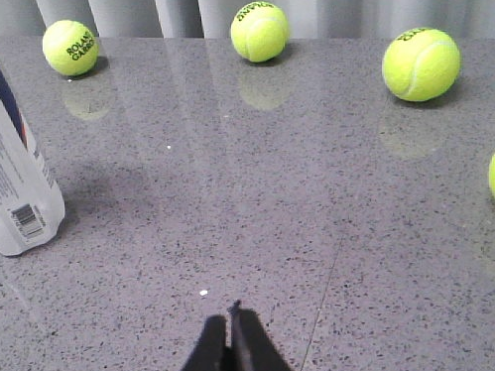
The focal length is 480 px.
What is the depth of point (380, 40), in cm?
57.8
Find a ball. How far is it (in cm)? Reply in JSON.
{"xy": [421, 61], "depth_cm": 41.8}
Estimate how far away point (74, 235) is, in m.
0.393
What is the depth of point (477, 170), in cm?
37.3
